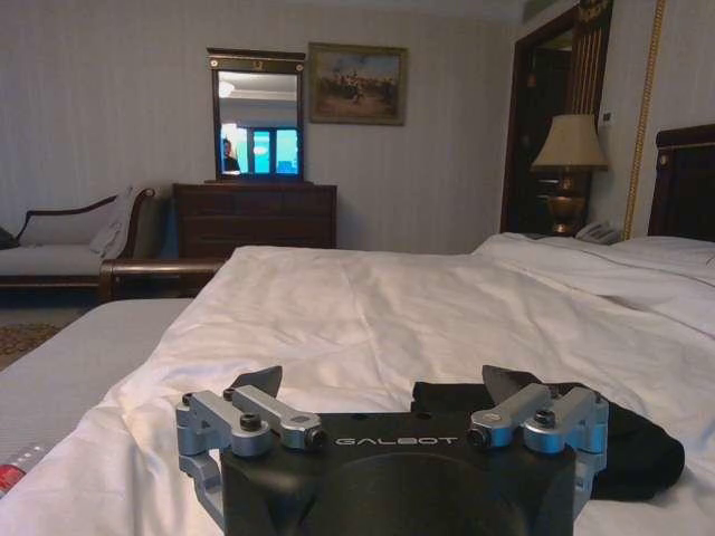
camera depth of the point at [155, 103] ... 338.2 cm.
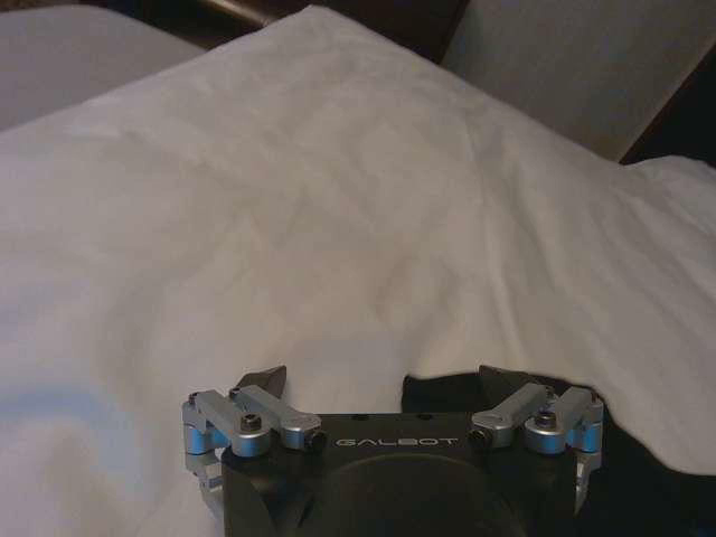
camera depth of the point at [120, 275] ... 23.3 cm.
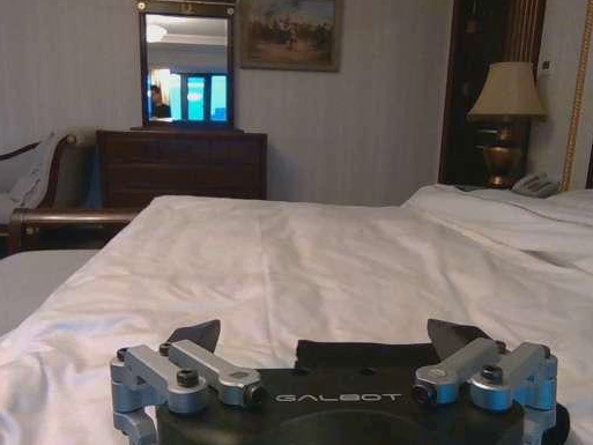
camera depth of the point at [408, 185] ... 400.8 cm.
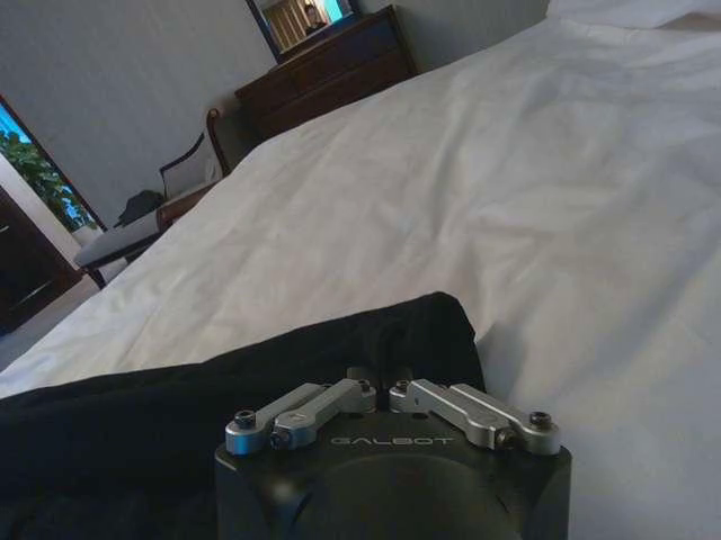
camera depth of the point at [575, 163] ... 38.7 cm.
